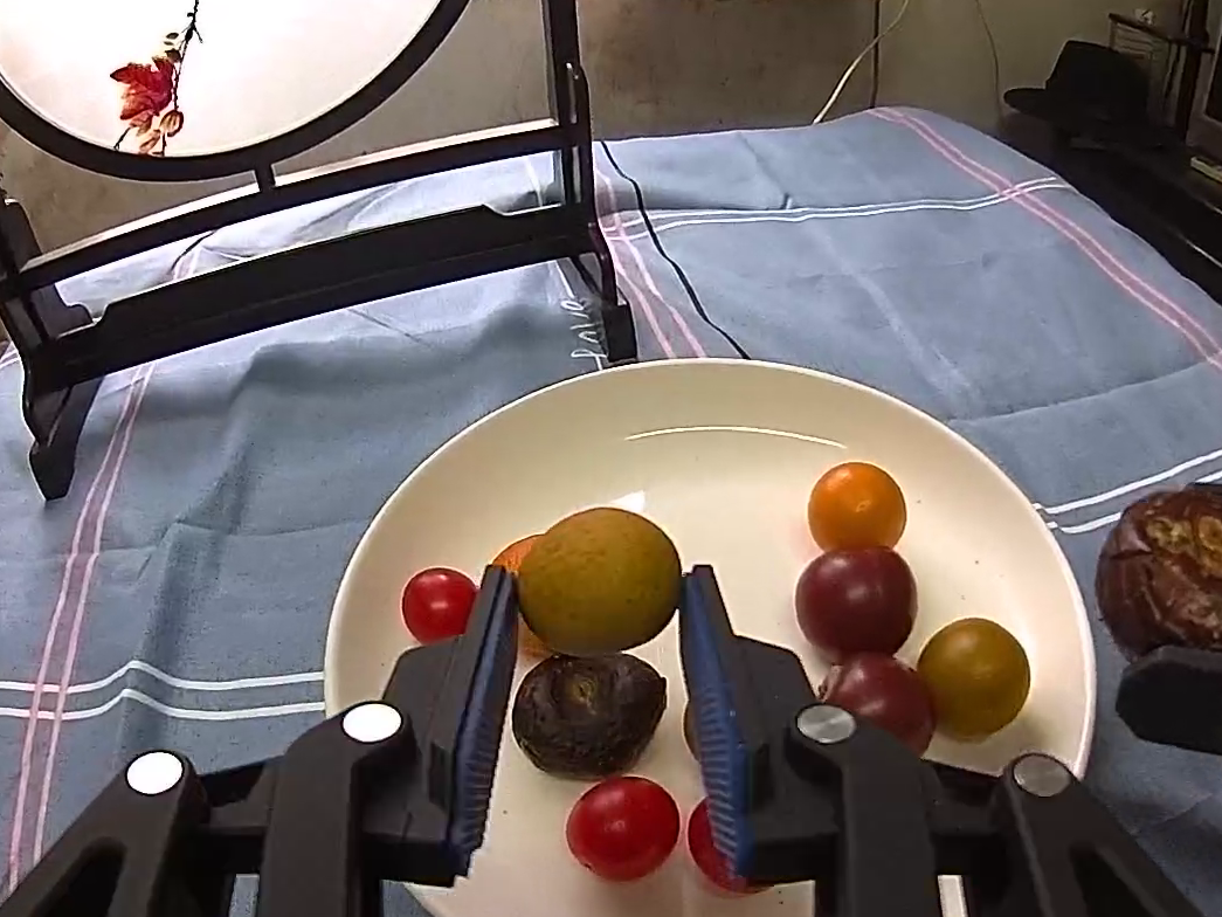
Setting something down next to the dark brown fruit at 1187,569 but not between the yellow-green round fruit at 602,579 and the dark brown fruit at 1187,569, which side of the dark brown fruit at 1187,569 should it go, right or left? Right
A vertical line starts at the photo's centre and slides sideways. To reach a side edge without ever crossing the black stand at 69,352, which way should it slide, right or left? Right
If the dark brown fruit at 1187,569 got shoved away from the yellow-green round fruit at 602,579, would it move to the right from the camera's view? Yes
